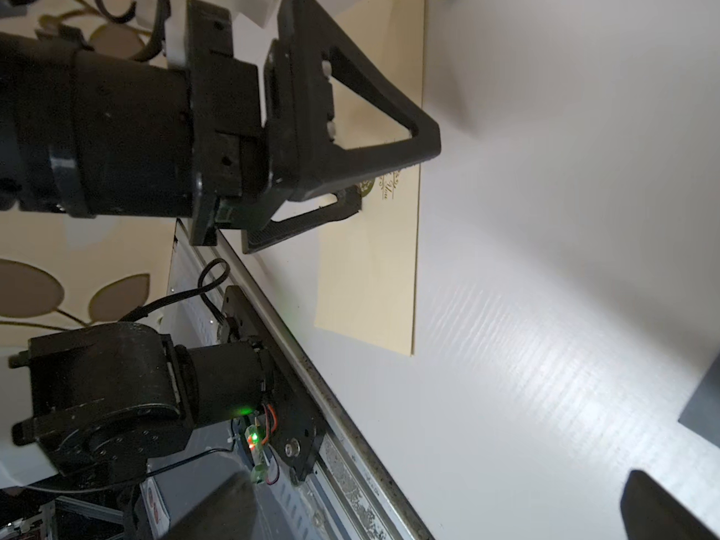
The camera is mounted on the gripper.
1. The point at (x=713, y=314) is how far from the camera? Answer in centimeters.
About 11.0 cm
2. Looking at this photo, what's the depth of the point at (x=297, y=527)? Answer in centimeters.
About 33.0 cm
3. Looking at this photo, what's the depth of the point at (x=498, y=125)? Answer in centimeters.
About 18.1 cm
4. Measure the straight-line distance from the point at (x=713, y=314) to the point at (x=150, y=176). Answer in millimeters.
About 221 mm
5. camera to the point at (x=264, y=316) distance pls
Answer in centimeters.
About 38.3 cm
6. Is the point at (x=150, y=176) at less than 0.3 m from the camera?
Yes
